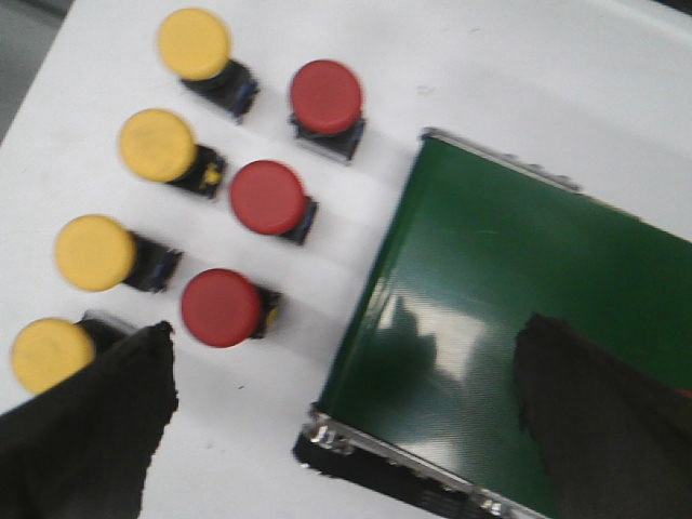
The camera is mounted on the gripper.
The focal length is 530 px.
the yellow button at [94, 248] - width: 3.7 centimeters
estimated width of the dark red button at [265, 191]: 3.4 centimeters
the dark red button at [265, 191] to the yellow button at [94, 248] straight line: 8.6 centimeters
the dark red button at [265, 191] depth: 25.7 centimeters
